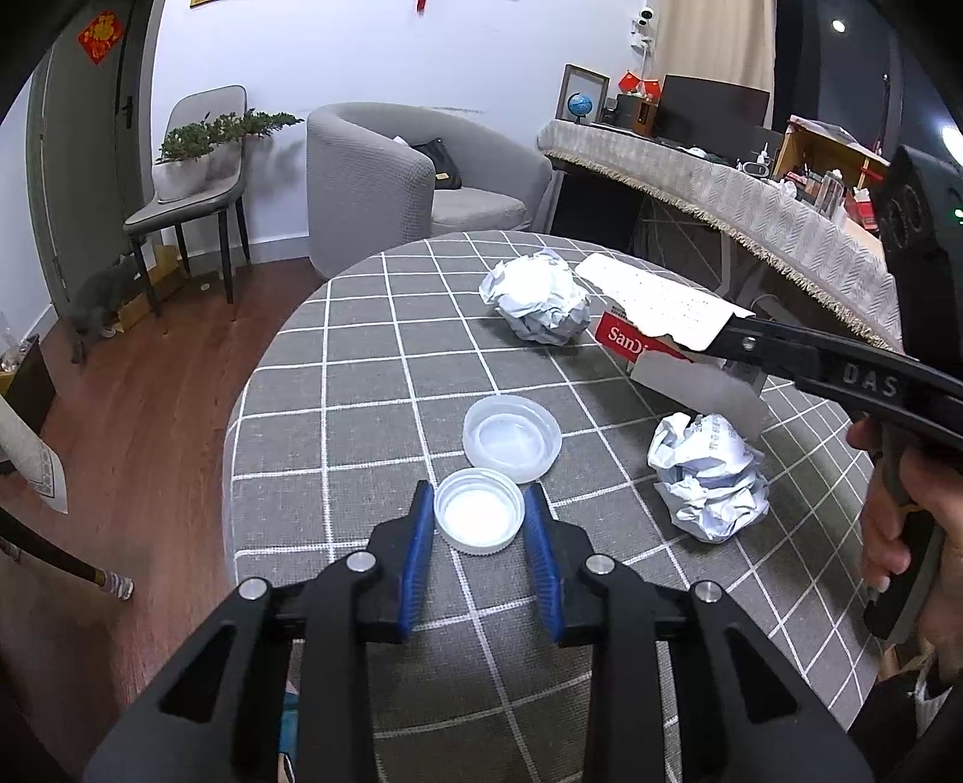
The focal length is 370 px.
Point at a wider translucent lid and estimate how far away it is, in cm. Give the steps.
Pixel: (512, 437)
Edge pixels: (464, 418), (558, 455)
Size in pixels = √((558 - 464)² + (455 - 418)²) = 101 px
Physical size ≈ 4.1 cm
Depth = focal length × physical size / size in pixels = 370 × 4.1 / 101 = 15.0 cm
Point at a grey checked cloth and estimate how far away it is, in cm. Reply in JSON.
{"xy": [362, 374], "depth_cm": 17.2}
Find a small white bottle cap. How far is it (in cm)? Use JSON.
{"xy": [480, 515], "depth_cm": 12.3}
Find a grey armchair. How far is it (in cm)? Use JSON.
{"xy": [374, 181], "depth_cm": 71.5}
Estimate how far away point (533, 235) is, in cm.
36.1
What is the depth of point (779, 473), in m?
0.164
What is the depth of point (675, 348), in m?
0.149
